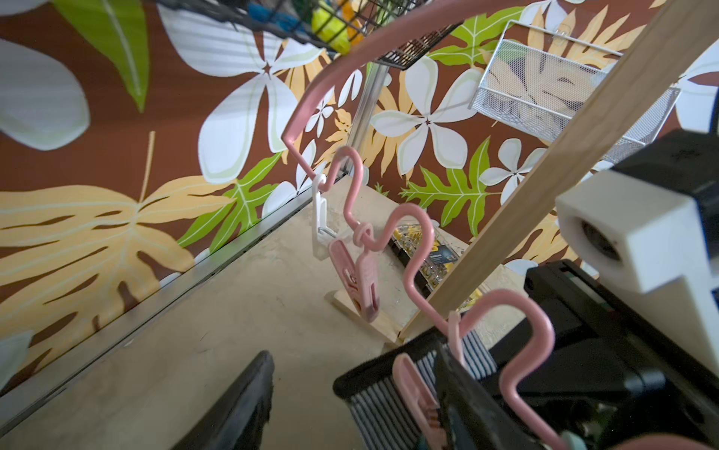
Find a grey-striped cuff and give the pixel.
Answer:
(373, 397)

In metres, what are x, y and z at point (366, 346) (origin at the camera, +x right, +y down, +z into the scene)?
(0.012, 0.149, 0.319)

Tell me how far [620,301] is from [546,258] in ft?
2.015

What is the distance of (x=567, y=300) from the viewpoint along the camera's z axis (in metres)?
0.137

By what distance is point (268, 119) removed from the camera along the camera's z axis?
0.335 m

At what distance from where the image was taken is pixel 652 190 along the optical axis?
0.081 m

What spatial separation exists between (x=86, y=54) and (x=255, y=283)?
248mm

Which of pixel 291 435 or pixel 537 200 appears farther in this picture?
pixel 291 435

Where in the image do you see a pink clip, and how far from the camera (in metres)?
(414, 390), 0.112 metres

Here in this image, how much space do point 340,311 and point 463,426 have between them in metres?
0.281

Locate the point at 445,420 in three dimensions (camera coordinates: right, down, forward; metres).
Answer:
(0.031, 0.065, 0.087)

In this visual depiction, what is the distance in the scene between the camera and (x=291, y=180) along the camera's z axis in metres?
0.485

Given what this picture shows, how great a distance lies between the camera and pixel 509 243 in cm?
21.6

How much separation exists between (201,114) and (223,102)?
0.026 m

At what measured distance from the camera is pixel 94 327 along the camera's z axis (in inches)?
9.61

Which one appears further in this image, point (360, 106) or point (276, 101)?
point (360, 106)

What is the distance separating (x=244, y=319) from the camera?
288 mm

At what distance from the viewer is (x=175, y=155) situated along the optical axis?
0.237m
